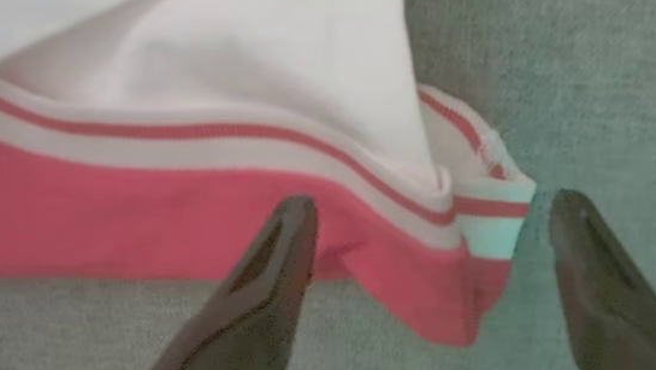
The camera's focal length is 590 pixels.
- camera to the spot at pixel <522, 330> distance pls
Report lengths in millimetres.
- 141 millimetres
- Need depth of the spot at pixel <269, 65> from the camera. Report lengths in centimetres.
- 11.1 centimetres
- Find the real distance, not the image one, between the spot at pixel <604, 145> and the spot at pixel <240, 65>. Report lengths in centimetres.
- 8.0 centimetres
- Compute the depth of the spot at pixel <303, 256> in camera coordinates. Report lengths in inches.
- 3.9 inches
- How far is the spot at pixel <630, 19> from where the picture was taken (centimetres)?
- 11.7 centimetres
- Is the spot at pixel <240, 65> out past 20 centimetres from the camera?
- No
